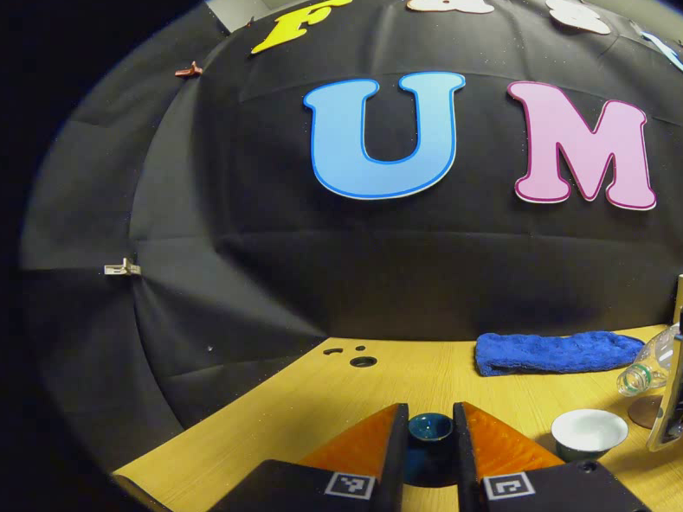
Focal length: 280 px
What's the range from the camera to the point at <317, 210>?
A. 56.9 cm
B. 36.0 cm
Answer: A. 56.9 cm
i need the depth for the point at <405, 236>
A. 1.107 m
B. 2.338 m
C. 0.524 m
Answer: C. 0.524 m
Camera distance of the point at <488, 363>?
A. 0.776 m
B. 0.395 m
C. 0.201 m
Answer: B. 0.395 m
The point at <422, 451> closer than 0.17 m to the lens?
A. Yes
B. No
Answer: A. Yes
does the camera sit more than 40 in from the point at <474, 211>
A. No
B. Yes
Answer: A. No
